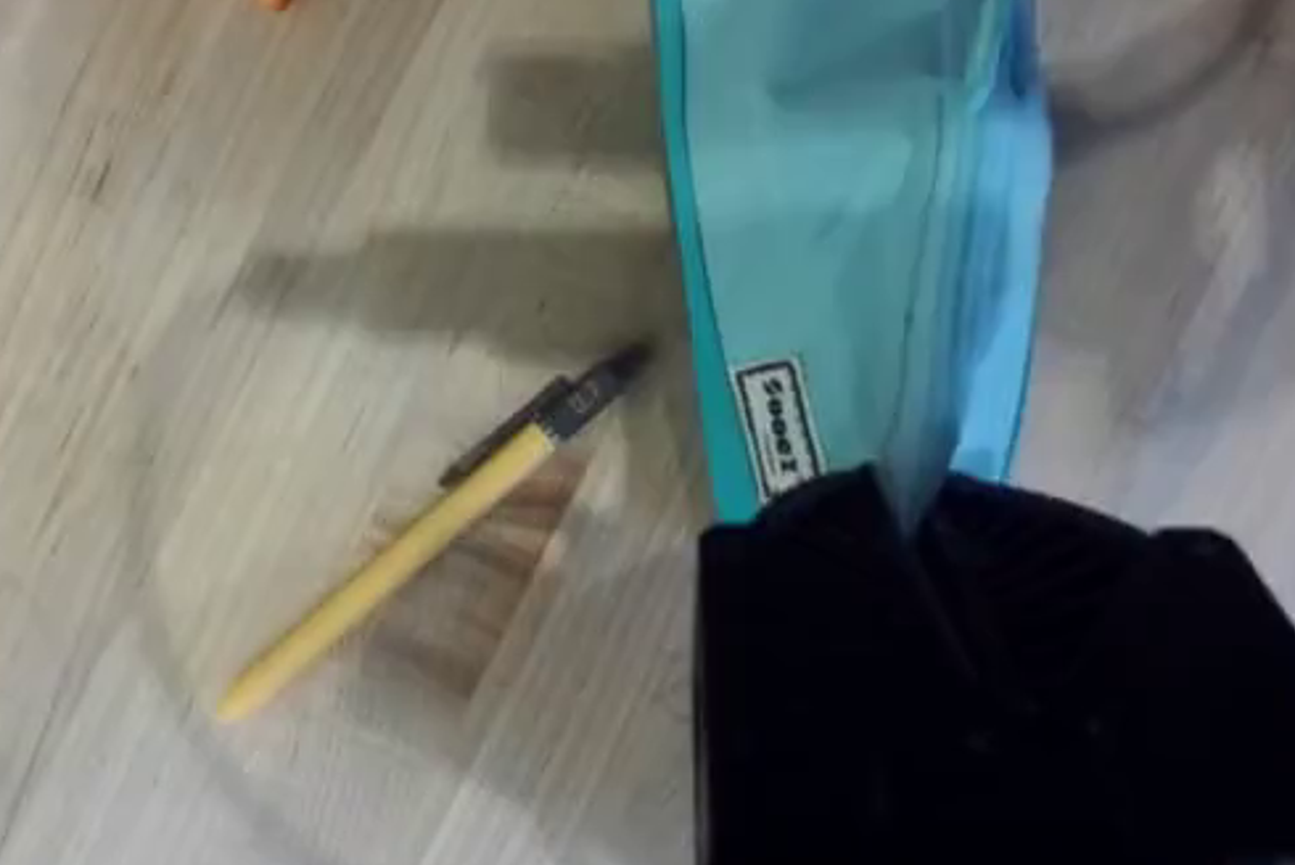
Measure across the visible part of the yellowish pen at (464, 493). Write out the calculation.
Physical size ≈ 14.4 cm
Endpoints: (218, 714), (626, 350)
Apparent size = √((626 - 218)² + (714 - 350)²) = 547 px
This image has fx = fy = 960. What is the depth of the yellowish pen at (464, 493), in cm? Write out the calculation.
Depth = focal length · physical size / apparent size = 960 · 14.4 / 547 = 25.3 cm
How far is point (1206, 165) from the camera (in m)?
0.280
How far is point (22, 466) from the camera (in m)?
0.250
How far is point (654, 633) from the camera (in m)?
0.268
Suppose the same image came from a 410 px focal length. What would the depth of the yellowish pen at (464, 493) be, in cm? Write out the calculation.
Depth = focal length · physical size / apparent size = 410 · 14.4 / 547 = 10.8 cm
